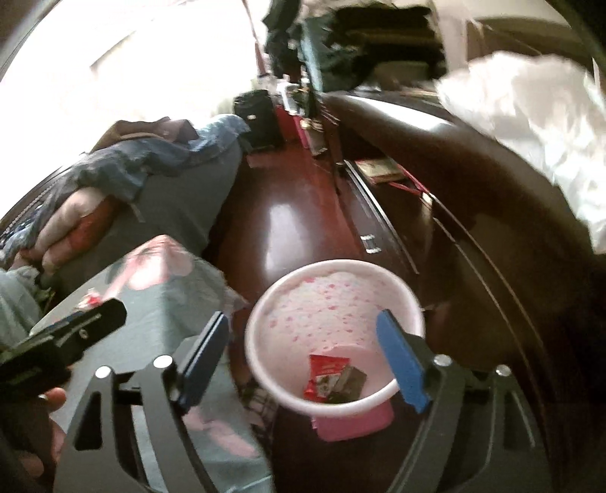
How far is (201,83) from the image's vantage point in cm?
212.4

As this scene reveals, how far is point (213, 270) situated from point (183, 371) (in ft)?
1.372

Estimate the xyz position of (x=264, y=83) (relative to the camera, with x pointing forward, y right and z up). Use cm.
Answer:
(226.4, -48.4, 203.3)

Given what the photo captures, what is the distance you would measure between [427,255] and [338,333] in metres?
0.247

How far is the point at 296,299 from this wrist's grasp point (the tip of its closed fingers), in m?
0.237

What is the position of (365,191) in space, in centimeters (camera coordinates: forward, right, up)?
(63.1, 17.5, 17.0)

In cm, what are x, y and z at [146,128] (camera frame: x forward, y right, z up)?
(61.0, -57.1, 44.4)

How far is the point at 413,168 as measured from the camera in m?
0.275

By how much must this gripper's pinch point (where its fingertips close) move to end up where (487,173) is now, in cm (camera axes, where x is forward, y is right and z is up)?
(0.6, 14.5, 9.8)

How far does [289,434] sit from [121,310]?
51.4 centimetres

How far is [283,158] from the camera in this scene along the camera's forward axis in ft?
7.254

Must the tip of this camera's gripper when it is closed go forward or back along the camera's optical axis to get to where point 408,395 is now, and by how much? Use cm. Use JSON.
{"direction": "back", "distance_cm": 6.2}

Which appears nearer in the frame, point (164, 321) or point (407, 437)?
point (164, 321)

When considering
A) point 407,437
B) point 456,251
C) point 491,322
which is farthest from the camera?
point 407,437

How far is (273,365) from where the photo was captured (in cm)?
30.7

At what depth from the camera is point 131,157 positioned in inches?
20.25

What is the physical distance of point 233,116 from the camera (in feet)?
5.310

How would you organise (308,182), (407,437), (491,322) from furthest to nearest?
(308,182) > (407,437) > (491,322)

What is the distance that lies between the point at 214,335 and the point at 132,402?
0.048 metres

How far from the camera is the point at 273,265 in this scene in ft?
3.592

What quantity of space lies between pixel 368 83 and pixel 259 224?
1.055 meters

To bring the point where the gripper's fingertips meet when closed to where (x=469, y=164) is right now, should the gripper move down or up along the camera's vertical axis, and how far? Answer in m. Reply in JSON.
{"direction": "up", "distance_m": 0.112}

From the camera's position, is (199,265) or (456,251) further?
(199,265)

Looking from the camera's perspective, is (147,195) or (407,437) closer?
(407,437)

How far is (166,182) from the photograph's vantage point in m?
0.728

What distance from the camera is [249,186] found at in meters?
1.863

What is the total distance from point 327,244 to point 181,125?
2.853 feet
